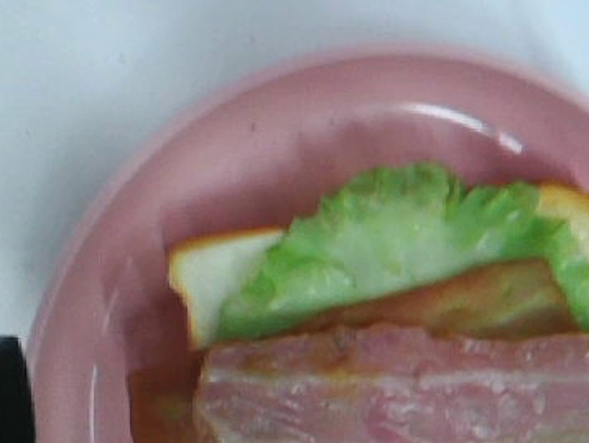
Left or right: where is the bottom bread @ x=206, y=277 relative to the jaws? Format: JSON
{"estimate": "left"}
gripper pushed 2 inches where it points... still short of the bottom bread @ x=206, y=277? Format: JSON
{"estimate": true}
